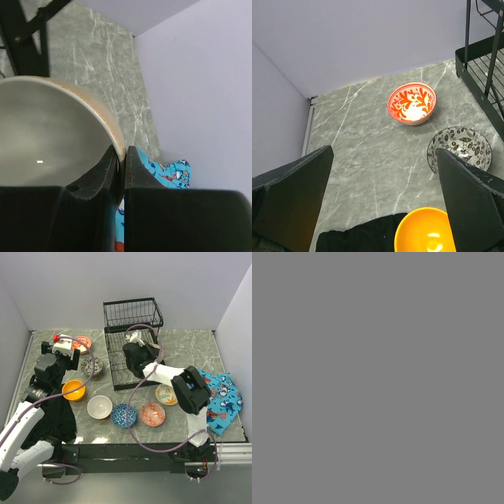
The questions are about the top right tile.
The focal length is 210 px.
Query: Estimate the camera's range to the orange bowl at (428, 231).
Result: About 0.356 meters
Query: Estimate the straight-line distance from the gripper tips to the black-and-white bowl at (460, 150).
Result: About 0.319 meters
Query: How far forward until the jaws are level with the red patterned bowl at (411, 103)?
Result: About 0.298 meters
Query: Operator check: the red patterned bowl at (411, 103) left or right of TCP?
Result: Right
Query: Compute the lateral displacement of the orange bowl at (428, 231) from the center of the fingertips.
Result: 0.068 meters right
